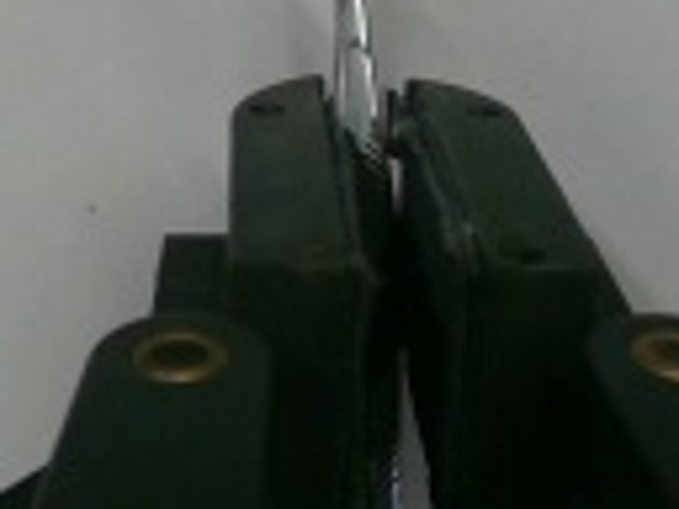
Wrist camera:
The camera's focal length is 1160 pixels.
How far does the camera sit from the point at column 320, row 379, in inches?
Approx. 3.1 inches
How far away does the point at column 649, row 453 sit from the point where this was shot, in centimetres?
Approx. 6.6 centimetres
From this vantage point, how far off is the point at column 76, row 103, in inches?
Approx. 5.0 inches
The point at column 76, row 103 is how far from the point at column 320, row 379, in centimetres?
Approx. 6.1 centimetres
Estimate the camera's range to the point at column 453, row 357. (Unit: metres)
Approx. 0.080 metres
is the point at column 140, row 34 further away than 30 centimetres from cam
No
